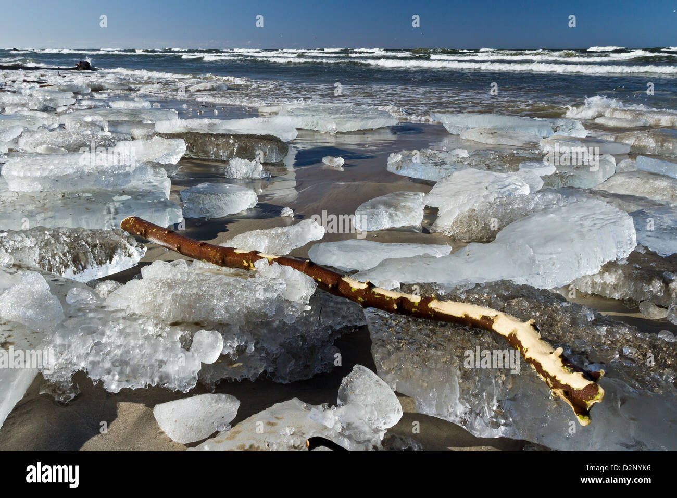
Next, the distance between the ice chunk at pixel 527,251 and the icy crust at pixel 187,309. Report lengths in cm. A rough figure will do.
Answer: about 92 centimeters
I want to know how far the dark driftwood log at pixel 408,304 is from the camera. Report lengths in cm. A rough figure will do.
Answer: about 120 centimeters
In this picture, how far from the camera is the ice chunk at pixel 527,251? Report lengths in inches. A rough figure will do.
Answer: about 61 inches
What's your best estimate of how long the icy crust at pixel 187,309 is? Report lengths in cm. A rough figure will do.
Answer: about 69 centimeters
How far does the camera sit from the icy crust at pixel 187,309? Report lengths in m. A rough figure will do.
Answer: about 1.25 meters
